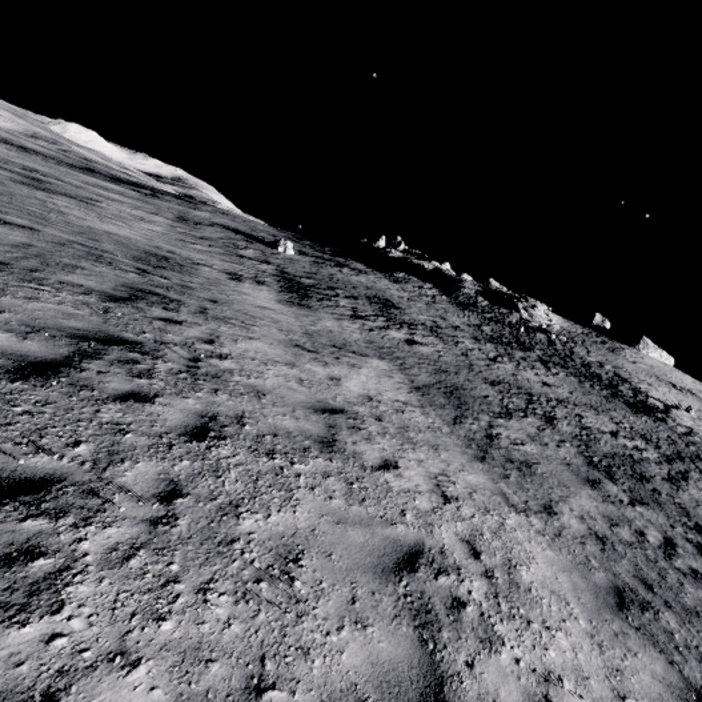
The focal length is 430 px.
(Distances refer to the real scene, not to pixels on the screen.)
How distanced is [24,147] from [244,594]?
152 feet

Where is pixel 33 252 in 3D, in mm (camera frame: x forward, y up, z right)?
(9966, 2212, -7208)

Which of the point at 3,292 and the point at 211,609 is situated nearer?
the point at 211,609

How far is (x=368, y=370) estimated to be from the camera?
13383 mm

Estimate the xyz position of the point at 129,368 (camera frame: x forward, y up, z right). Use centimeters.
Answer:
(660, -29, -339)

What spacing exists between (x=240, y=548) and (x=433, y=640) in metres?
2.06

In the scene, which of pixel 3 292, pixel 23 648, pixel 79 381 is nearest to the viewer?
pixel 23 648

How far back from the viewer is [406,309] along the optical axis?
29447 mm

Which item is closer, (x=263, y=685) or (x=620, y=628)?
(x=263, y=685)

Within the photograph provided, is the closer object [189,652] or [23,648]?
[23,648]

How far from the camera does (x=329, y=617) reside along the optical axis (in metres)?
3.70

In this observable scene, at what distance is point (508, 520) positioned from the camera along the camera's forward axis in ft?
24.5

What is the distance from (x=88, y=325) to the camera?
738 centimetres

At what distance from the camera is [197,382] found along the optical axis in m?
7.19

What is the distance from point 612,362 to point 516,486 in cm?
3591

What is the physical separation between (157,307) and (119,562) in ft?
25.3

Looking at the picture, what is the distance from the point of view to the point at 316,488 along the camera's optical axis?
18.3 feet

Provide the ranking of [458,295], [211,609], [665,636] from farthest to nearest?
[458,295] → [665,636] → [211,609]

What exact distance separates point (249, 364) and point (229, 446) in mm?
3764

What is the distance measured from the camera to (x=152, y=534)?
375 cm

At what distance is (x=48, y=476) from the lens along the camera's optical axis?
3.89 meters

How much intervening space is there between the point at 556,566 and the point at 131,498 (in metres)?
6.34

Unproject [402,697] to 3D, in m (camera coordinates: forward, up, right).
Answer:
(3.26, -2.78, 0.42)
